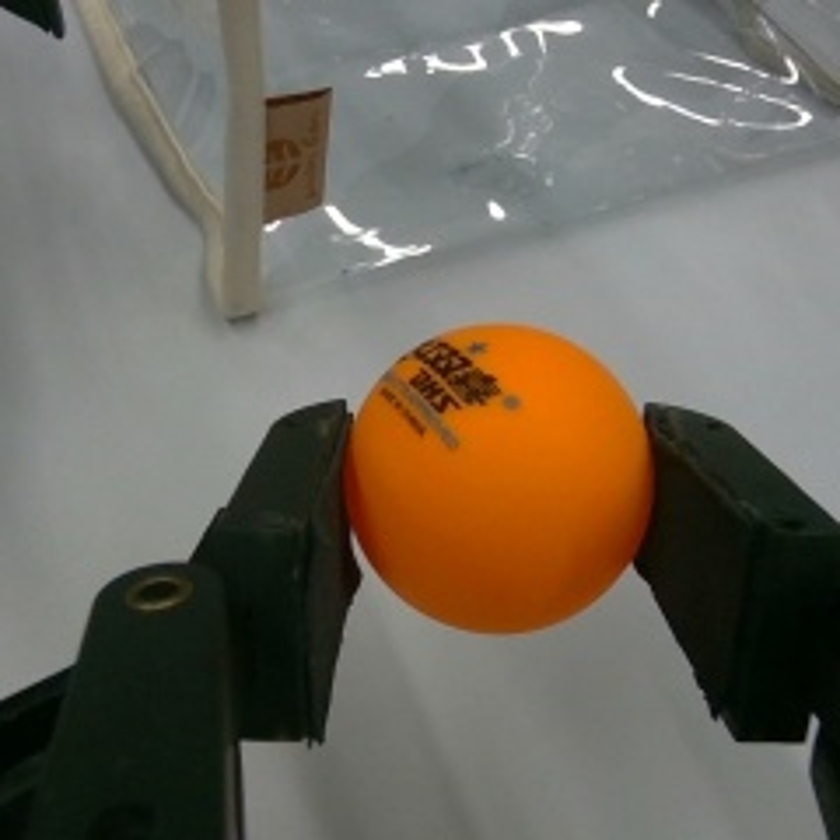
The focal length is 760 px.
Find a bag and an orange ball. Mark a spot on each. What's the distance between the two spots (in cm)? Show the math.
Bag: at (369, 131), depth ≈ 25.1 cm
Orange ball: at (498, 449), depth ≈ 6.9 cm
Difference in the image plane ≈ 10.2 cm
Depth difference = 25.1 − 6.9 = 18.2 cm
Total distance = √(difference in the image plane² + depth difference²) = √(10.2² + 18.2²) = 20.9 cm
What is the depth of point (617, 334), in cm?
21.3
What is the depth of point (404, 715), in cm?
15.2
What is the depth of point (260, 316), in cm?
20.4
